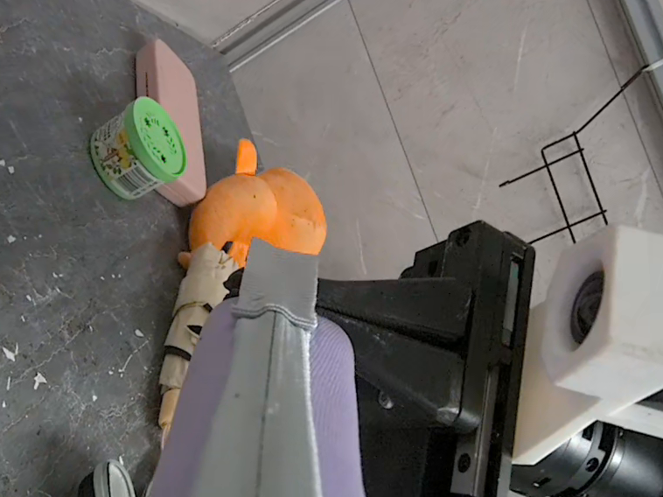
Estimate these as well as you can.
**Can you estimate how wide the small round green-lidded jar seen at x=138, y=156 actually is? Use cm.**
That'd be about 8.0 cm.

